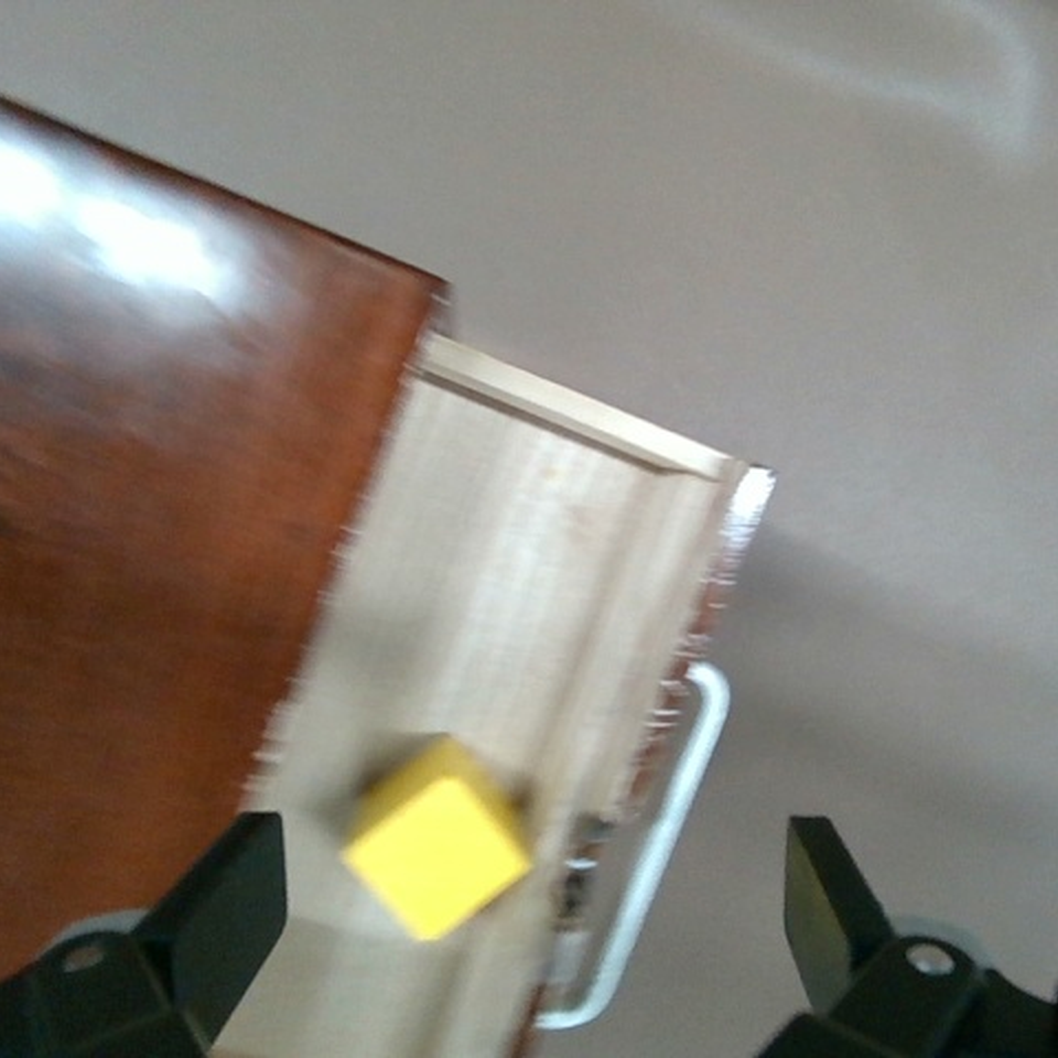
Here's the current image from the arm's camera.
**Estimate the camera's range to the handle. Use m. No need to be exact.**
0.36 metres

**Kindly provide the distance between the handle at column 651, row 862 and the yellow block at column 439, row 838. Use m. No need to be exact.**
0.09 metres

**Looking at the picture, what's the actual width of the yellow block? Use m. No need to be exact.**
0.07 metres

